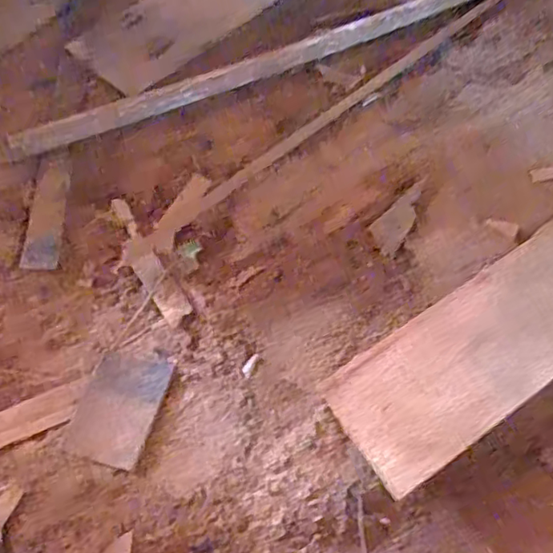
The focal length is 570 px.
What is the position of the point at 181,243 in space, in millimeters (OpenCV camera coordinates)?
(-99, -35, 591)

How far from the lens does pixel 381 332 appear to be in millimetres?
544

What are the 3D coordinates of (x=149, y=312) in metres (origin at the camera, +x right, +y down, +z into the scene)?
(-0.126, 0.036, 0.562)

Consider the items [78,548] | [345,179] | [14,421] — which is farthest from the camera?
[345,179]

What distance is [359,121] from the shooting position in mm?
669

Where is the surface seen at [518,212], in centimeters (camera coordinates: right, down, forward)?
(26.1, -6.9, 61.4)

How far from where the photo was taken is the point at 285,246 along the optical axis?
0.593 metres

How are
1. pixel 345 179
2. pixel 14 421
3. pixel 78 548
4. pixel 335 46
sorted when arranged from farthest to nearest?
pixel 335 46 > pixel 345 179 > pixel 14 421 > pixel 78 548

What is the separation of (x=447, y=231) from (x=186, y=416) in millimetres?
327

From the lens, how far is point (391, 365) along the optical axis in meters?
0.519

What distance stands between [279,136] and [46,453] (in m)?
0.405

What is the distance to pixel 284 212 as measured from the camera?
610mm

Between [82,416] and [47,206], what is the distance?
23.2cm

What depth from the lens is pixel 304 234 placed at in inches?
23.68

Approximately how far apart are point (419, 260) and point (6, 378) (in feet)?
1.396

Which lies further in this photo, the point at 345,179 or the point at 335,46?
the point at 335,46

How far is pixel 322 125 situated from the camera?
0.658 meters

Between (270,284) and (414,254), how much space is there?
15.4 centimetres

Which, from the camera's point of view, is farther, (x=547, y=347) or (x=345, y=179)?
(x=345, y=179)

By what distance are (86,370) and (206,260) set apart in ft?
0.522

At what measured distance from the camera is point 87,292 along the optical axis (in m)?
0.575

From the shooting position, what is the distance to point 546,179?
2.081 ft

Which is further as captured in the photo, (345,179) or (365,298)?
(345,179)
